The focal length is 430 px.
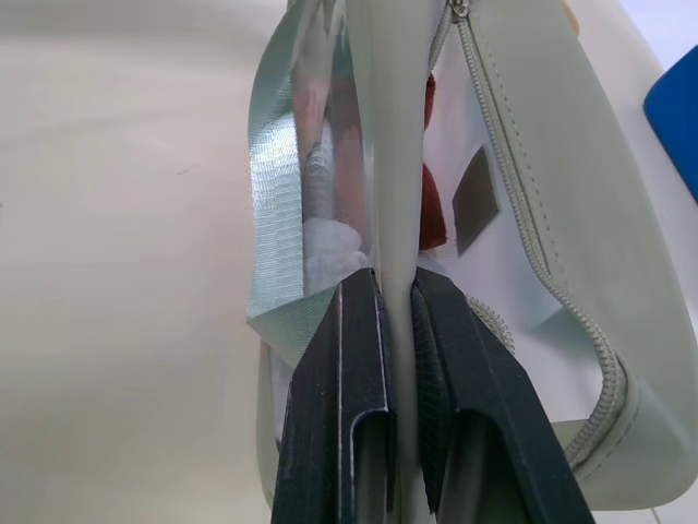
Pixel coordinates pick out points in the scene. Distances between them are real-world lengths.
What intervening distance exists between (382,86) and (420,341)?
0.05m

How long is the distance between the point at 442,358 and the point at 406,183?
0.120 ft

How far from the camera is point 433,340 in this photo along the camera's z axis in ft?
0.21

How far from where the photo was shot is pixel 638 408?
2.97 inches

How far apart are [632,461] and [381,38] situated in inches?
3.75

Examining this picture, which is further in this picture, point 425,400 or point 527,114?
point 527,114

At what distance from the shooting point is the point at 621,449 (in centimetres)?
7.6

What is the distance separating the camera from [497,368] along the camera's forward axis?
2.42 inches

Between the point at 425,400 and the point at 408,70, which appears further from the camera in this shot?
the point at 408,70

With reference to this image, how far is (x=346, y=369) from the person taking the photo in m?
0.06

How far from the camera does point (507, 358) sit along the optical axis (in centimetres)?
6.3

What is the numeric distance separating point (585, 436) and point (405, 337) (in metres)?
0.04

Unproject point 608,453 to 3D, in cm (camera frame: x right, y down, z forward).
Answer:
(4.7, 3.4, 7.6)

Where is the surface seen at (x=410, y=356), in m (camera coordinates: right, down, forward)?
(0.011, 0.016, 0.073)

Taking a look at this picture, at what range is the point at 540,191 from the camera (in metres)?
0.10

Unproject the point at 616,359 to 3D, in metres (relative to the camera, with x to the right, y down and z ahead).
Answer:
(0.049, 0.018, 0.077)

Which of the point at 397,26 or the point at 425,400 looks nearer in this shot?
the point at 425,400

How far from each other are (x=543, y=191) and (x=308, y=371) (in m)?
0.07

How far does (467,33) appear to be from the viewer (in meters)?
0.11

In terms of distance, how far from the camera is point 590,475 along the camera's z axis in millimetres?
76

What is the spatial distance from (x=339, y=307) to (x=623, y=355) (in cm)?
6.1
